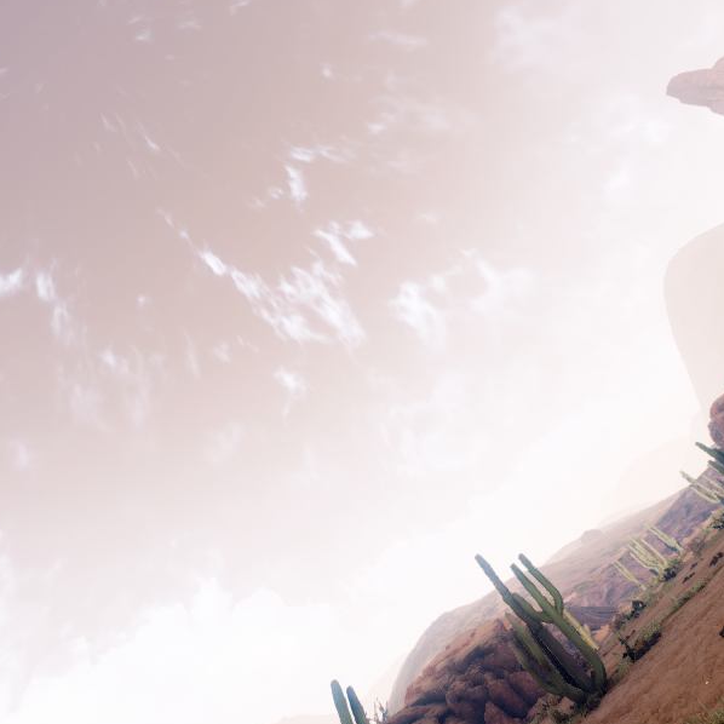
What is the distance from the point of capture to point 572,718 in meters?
8.58

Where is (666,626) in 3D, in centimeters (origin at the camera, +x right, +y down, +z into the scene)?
(744, 643, 940)

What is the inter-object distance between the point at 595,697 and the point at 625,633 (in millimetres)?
9660

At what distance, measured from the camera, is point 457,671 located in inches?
803

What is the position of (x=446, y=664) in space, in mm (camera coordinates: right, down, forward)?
(4666, 16440, 21322)

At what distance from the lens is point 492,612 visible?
70.0m

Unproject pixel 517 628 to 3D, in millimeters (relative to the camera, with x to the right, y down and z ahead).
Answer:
(3925, 6667, 9733)

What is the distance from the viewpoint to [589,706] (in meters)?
8.53

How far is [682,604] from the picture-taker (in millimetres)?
10279

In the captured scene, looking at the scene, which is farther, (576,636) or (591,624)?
(591,624)

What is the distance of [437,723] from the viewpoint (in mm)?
18287

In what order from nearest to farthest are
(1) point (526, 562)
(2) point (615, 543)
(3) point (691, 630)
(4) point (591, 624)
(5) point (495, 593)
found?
(3) point (691, 630), (1) point (526, 562), (4) point (591, 624), (2) point (615, 543), (5) point (495, 593)

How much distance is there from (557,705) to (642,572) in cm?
5328

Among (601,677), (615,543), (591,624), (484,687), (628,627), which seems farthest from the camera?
(615,543)

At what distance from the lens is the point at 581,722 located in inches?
318

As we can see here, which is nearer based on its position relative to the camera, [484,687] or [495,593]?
[484,687]

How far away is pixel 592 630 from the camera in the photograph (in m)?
30.3

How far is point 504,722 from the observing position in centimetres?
1647

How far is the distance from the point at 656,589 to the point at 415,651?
72.5 metres

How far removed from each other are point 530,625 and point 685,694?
276 inches

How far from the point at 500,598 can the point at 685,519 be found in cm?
3427

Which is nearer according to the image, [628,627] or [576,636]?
[576,636]

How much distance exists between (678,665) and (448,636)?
272ft
